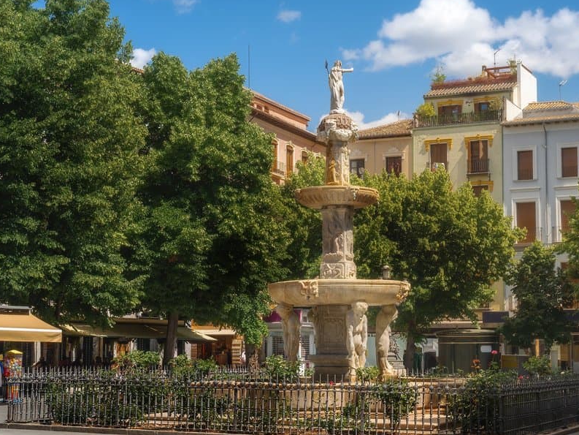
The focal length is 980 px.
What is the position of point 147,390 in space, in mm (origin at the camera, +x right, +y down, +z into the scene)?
(-2720, 3345, 19047)

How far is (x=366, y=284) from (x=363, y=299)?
1.36 ft

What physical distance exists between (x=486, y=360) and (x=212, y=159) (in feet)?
81.4

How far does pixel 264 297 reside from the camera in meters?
36.0

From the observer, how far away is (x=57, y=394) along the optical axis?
20.0m

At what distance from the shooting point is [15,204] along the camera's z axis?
29.4 metres

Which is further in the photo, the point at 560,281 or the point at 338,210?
the point at 560,281

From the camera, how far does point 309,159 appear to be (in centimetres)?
4865

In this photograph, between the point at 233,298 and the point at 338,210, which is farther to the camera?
the point at 233,298

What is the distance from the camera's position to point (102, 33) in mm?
31896

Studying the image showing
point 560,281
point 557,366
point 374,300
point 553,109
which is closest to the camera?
point 374,300

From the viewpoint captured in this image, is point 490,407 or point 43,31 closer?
point 490,407

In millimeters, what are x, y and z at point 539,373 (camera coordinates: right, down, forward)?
(5780, 3590, 22101)

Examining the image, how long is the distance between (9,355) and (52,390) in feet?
42.1

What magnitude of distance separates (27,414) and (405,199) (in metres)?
25.1

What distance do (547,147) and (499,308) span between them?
384 inches

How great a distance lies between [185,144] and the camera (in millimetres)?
34181

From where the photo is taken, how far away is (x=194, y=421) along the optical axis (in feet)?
60.7

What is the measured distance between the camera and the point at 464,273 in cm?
4293

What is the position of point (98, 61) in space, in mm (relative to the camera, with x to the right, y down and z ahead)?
(-5576, -4547, 29526)

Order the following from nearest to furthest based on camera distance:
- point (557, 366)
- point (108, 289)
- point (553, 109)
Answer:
1. point (108, 289)
2. point (557, 366)
3. point (553, 109)

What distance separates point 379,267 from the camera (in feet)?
133

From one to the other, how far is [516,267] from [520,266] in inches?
10.1
